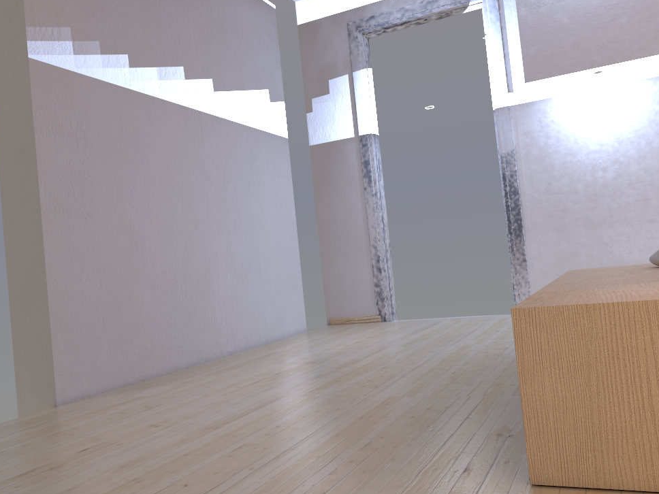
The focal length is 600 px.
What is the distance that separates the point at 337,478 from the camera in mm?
1171

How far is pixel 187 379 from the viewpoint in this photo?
256 cm

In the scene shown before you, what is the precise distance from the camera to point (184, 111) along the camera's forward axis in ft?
10.2

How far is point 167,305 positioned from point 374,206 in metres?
1.81

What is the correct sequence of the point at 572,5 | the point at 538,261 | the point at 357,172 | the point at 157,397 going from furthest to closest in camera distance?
the point at 357,172 → the point at 538,261 → the point at 572,5 → the point at 157,397

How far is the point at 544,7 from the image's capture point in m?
3.49

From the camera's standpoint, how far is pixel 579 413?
1.00 m

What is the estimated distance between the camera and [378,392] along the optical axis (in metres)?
1.92

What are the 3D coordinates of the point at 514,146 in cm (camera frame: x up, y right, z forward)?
(63, 116, 378)

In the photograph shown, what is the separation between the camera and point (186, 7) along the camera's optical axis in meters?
3.21

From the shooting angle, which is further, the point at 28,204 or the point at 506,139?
the point at 506,139

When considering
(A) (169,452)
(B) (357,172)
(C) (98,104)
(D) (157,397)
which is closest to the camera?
(A) (169,452)

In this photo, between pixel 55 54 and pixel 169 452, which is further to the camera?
pixel 55 54

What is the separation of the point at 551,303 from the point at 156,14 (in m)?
2.61

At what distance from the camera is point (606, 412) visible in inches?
38.7

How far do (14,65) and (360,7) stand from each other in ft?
8.43

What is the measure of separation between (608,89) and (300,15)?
2.19 metres

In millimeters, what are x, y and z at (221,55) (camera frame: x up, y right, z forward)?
(1099, -619, 3463)

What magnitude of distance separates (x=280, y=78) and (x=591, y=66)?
1.94 metres

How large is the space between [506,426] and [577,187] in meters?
2.59

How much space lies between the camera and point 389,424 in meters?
1.52

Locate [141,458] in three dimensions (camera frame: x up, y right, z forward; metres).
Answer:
(-0.51, -0.45, 1.44)

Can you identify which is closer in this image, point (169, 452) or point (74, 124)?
point (169, 452)
